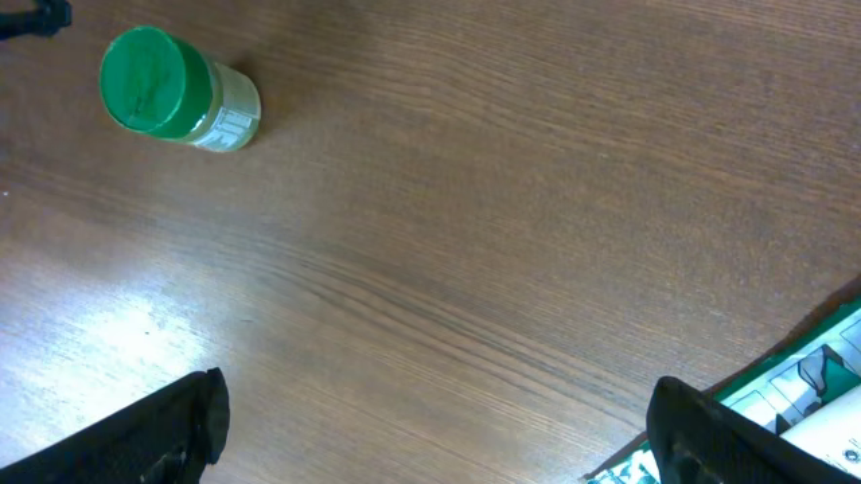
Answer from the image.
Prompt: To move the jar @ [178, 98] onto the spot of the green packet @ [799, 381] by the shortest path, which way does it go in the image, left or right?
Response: Right

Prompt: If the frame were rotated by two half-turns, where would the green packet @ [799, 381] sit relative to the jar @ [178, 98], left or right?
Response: Right

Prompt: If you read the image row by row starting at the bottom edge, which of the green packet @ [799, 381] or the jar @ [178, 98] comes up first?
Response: The green packet

